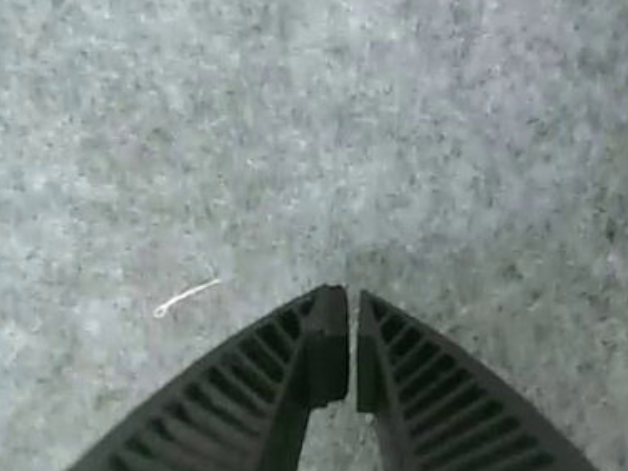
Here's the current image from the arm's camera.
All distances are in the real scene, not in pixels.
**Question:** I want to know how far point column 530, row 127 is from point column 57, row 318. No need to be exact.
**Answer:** 4 inches

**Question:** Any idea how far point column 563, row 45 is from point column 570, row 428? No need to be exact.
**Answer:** 3 inches

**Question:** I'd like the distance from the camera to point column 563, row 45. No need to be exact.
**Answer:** 5 inches

